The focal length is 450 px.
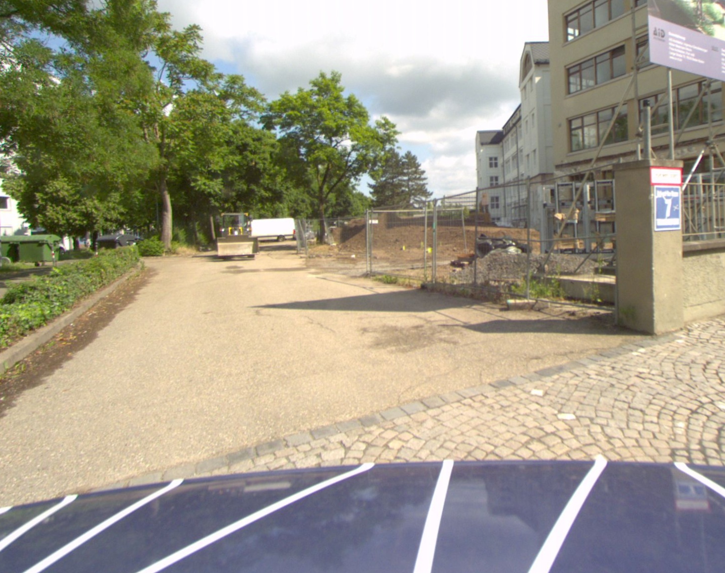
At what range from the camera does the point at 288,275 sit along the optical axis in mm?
16339

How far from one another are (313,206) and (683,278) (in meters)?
78.5

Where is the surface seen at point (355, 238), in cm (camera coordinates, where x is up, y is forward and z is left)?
(313, 2950, 27)

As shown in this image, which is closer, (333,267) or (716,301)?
(716,301)

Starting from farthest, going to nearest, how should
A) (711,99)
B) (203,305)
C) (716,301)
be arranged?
(203,305)
(711,99)
(716,301)

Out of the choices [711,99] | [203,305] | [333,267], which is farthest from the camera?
[333,267]

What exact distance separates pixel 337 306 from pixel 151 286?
7377 millimetres

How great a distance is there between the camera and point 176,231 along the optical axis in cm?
3254

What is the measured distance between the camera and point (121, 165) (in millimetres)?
13817

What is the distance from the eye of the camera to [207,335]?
725cm

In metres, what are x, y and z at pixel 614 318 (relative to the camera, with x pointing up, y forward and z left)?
(-0.45, 5.60, -3.37)

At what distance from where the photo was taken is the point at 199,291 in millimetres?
12613

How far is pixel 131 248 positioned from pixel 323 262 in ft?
24.9

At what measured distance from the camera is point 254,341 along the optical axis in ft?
21.8

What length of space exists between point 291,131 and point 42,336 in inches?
1073

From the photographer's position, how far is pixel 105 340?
7.29 metres

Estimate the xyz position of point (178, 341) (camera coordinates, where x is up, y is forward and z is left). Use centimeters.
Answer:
(-71, 695, 242)

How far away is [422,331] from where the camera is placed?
253 inches

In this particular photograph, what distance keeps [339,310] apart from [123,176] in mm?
9064

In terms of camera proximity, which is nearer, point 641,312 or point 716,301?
point 641,312

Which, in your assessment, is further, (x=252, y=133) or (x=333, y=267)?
(x=252, y=133)

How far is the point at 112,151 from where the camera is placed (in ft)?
45.0

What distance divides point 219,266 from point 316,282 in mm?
8722
